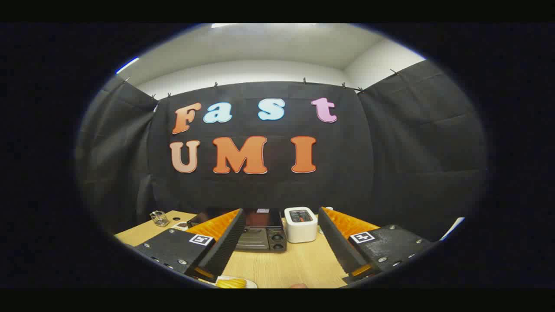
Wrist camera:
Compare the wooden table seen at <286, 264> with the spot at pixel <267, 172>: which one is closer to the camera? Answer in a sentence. Between the spot at pixel <267, 172> and the wooden table seen at <286, 264>, the nearer to the camera turns out to be the wooden table seen at <286, 264>.
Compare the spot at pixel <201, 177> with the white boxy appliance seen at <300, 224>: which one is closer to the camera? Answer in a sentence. Between the white boxy appliance seen at <300, 224> and the spot at pixel <201, 177>, the nearer to the camera turns out to be the white boxy appliance seen at <300, 224>.
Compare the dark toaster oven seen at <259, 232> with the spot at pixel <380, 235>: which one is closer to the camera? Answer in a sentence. Between the spot at pixel <380, 235> and the dark toaster oven seen at <259, 232>, the nearer to the camera turns out to be the spot at pixel <380, 235>.
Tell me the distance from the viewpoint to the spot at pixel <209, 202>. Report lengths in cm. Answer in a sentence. In this image, the depth of the spot at pixel <209, 202> is roughly 86.3 cm.
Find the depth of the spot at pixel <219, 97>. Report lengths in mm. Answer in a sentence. In this image, the depth of the spot at pixel <219, 97> is roughly 898 mm.
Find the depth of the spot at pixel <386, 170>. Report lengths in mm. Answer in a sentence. Relative to the camera, the spot at pixel <386, 170> sits at a depth of 797 mm.
